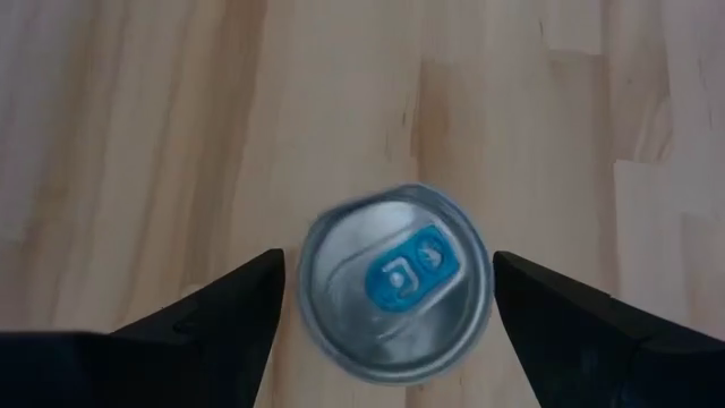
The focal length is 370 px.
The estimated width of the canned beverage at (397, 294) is 5.3 cm.
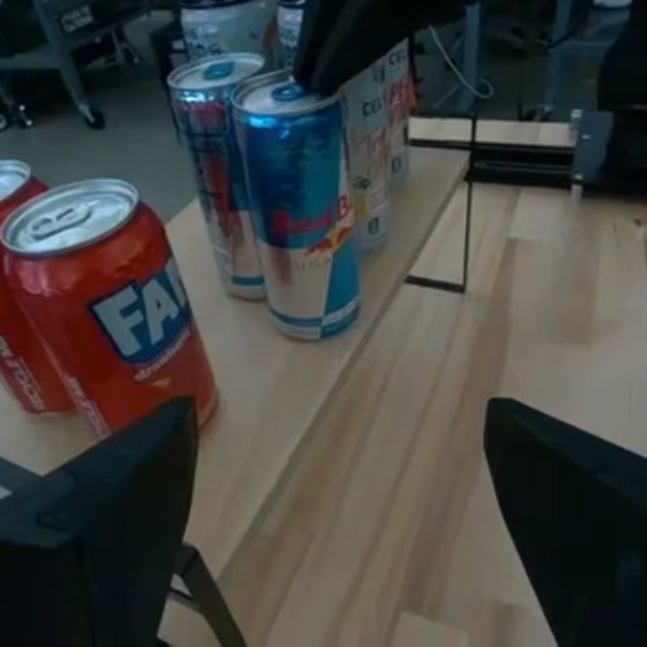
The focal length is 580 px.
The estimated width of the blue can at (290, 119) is 4.6 cm.
